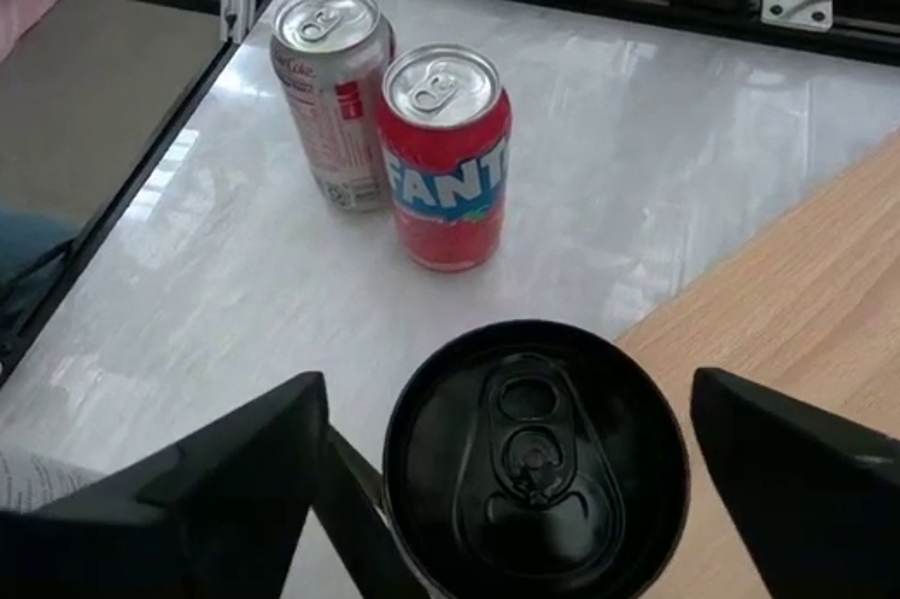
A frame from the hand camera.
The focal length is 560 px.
Using the camera axes x right, y down, z forward, what are the x, y, z coordinates of the dark lid in mm?

15, 29, 102

